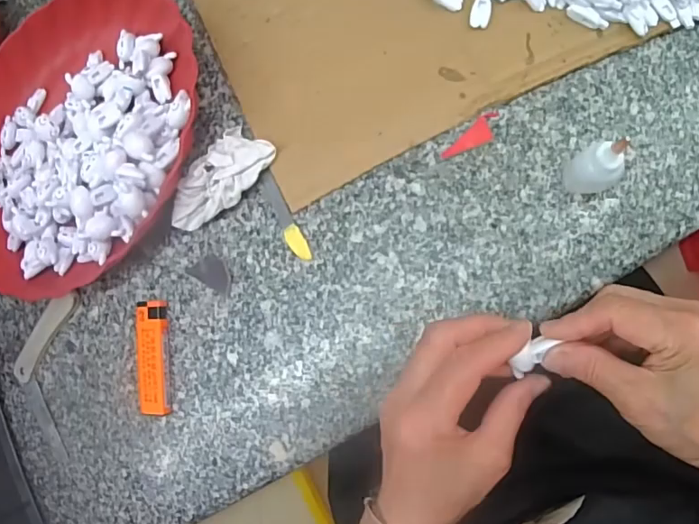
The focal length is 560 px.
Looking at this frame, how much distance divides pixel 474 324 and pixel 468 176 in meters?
0.111

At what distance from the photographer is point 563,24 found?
0.338 m

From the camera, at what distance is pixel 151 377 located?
36.9cm

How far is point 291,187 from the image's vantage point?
368mm

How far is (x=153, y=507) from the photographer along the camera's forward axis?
377mm

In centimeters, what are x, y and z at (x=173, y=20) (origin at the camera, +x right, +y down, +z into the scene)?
(-13.5, -18.2, 37.4)

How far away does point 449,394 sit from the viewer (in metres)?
0.257

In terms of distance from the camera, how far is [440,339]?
27.9cm

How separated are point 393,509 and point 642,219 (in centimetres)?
23.8

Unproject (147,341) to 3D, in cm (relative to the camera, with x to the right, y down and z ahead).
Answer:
(-14.4, 5.2, 37.2)

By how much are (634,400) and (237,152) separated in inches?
11.06

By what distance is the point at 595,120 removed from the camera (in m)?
0.335

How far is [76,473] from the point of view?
0.396 m

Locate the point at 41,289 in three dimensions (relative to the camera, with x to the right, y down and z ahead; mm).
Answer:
(-243, 14, 389)

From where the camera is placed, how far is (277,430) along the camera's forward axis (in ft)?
1.185
